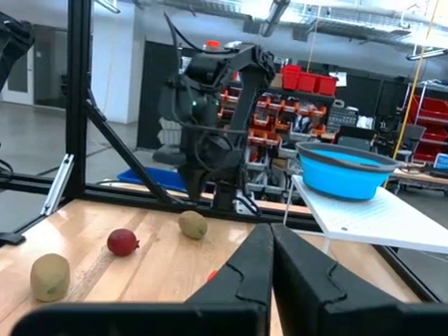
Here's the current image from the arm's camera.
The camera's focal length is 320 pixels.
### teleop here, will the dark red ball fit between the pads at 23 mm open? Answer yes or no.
no

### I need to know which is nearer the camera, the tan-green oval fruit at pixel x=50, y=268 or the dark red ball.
the tan-green oval fruit

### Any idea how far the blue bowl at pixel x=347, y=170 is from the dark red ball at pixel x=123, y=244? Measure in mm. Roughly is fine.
401 mm

